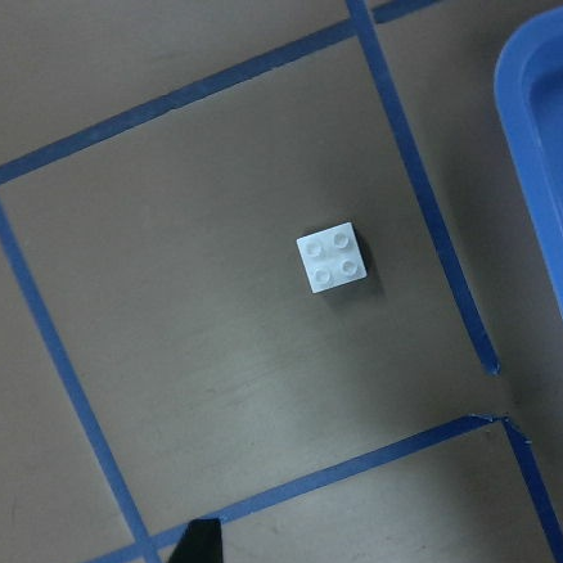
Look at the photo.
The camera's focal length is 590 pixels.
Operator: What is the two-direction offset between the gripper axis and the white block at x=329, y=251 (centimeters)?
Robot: Shift 3.0 centimeters left and 7.2 centimeters up.
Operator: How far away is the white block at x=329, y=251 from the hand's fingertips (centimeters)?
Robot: 20.4 centimeters from the fingertips.
